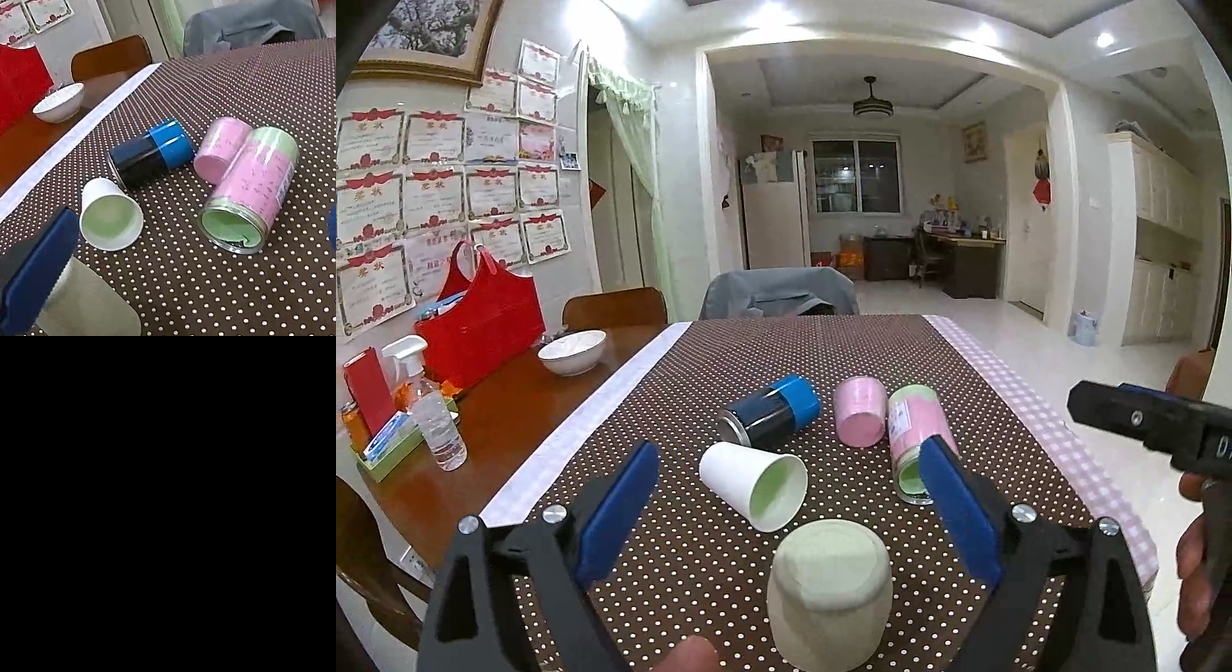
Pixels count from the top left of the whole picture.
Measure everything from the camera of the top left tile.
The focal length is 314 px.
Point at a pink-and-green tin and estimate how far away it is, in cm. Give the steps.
Pixel: (250, 190)
Edges: (222, 175), (282, 202)
Apparent size = √((282 − 222)² + (202 − 175)²) = 66 px
Real size ≈ 6.3 cm
Distance from the camera = focal length × real size ÷ apparent size = 314 × 6.3 ÷ 66 = 30.0 cm
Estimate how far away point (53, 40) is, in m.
1.45
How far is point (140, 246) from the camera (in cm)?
33.4
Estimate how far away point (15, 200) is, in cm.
51.0
